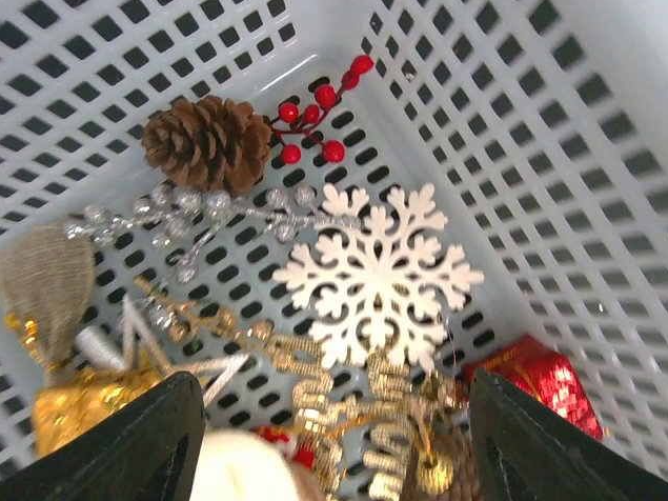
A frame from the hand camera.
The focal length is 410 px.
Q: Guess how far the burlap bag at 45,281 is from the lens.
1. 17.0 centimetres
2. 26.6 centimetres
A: 1
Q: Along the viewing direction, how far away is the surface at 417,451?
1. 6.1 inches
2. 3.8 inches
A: 1
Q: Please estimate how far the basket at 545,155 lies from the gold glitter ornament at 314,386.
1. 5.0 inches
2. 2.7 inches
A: 1
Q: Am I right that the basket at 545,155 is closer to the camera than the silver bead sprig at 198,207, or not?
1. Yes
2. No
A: 1
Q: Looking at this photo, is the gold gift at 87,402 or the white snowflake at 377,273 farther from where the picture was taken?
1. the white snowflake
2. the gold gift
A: 1
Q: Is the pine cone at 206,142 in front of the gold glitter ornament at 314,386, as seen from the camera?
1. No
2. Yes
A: 2
